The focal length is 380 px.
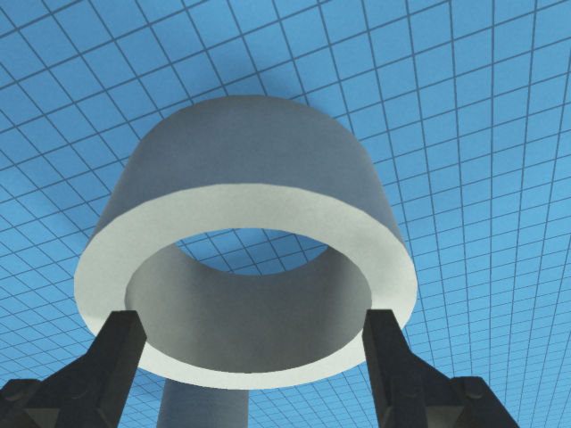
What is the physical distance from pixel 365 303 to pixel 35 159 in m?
0.125

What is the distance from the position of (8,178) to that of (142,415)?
0.214m

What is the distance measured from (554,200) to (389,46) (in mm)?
102

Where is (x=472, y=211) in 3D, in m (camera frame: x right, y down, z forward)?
(0.079, -0.001, 0.159)

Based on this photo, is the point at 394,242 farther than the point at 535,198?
No

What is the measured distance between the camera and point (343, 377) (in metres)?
0.253

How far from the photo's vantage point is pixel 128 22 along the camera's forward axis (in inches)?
4.17

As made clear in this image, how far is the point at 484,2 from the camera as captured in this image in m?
0.106

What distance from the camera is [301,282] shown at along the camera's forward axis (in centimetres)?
17.0

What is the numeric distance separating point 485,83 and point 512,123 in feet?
0.068

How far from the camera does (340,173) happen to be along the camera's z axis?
10.0 cm

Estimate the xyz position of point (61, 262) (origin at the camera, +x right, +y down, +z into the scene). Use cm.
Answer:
(-10.0, 2.2, 16.8)

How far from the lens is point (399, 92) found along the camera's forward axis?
0.123 metres

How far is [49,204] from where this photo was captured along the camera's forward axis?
0.482ft

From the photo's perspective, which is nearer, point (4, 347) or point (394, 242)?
point (394, 242)

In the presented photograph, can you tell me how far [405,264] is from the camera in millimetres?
106

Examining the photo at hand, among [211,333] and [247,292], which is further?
[247,292]
